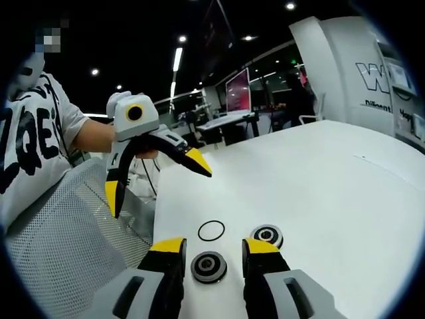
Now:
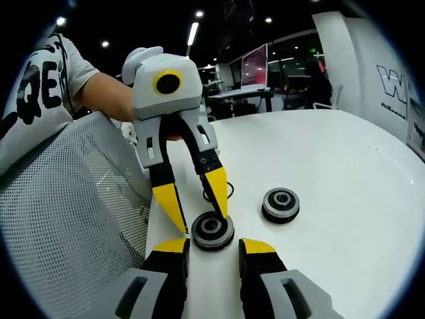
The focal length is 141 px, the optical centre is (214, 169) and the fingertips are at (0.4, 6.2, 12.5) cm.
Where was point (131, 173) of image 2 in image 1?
[130, 214]
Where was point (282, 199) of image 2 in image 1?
[266, 235]
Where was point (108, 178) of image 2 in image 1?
[111, 221]
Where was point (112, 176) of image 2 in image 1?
[114, 219]
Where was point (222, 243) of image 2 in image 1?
[217, 277]
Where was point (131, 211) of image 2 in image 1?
[135, 249]
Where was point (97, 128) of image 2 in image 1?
[95, 174]
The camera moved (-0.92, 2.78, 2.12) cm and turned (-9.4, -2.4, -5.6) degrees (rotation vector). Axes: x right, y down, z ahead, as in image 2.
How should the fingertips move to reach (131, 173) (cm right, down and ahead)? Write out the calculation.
Same point in image 1: (130, 214)
Lens distortion: too large to triangulate
Estimated depth ≈ 21.7 cm
Right of the camera ≈ -14.6 cm
Down from the camera ≈ 0.7 cm
Offset = (right, down, depth) − fingertips = (-14.6, 0.7, 21.7) − (0.4, 6.2, 12.5) = (-15.0, -5.5, 9.2) cm
Between the fingers? no
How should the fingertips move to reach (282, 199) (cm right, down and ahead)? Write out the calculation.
Same point in image 1: (266, 235)
Lens distortion: large, but it mostly cancels out here
With the camera's turn undone = (266, 235) rotated by (9.4, 2.4, 5.6) degrees = (264, 214)
Shift in x = 264 − 282 = -18 px
Pixels from centre = 264 − 214 = 50 px
Depth = (focal length × move right − pixels from centre × move ahead) ÷ shift = (141 × (-0.92) − 50 × 2.12) ÷ (-18) = (-129.72 − 106) ÷ (-18) = -235.72 ÷ (-18) = 13.1 cm
Right of the camera ≈ 7.1 cm
Down from the camera ≈ 3.1 cm
Offset = (right, down, depth) − fingertips = (7.1, 3.1, 13.1) − (0.4, 6.2, 12.5) = (6.7, -3.1, 0.6) cm
Between the fingers? no
